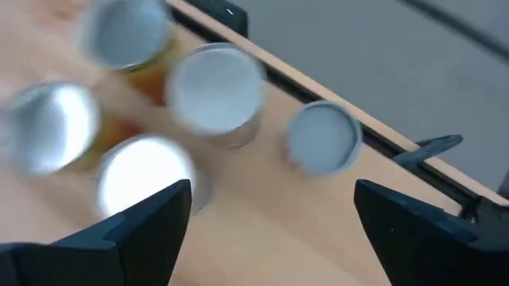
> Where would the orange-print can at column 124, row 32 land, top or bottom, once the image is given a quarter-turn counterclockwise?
bottom
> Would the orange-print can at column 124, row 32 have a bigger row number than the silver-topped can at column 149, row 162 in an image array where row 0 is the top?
no
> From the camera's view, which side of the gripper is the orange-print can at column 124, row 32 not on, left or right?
right
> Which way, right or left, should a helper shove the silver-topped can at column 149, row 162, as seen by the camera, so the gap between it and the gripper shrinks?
right
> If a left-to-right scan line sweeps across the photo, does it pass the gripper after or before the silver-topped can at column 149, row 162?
after
